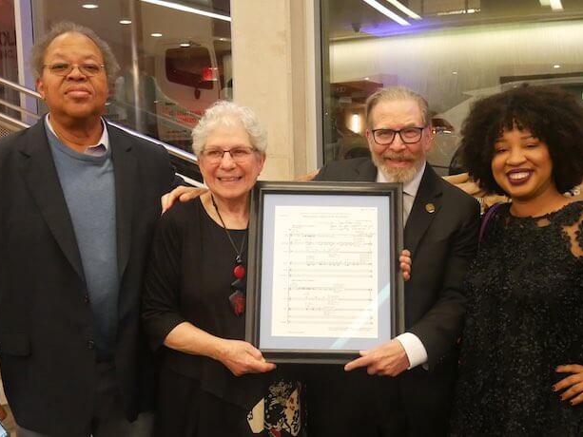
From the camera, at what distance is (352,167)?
111 inches

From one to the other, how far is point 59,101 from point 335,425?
1538 mm

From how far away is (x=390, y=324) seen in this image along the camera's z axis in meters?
2.26

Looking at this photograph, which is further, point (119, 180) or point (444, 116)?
point (444, 116)

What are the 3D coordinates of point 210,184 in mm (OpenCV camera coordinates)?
(-280, -117, 2369)

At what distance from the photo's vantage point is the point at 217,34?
602 cm

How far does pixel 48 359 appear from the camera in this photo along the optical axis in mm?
2409

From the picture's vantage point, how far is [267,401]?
7.94 ft

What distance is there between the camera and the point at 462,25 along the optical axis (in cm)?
509

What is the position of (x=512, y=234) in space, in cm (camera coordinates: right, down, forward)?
(73, 5, 225)

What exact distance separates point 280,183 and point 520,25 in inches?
129

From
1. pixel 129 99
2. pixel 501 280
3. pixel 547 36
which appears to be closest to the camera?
pixel 501 280

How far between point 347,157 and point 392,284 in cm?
322

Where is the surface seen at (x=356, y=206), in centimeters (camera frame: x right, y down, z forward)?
(23, -4, 238)

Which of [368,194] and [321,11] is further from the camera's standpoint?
[321,11]

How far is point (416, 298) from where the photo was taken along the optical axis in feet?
7.77

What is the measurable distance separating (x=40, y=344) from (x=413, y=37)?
3870mm

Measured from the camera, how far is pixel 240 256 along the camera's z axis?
2.36 m

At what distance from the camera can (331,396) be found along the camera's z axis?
8.16 feet

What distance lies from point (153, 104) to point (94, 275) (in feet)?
14.9

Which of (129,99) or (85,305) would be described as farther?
(129,99)

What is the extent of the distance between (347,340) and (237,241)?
1.68 feet

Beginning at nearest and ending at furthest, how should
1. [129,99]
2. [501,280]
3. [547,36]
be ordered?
1. [501,280]
2. [547,36]
3. [129,99]
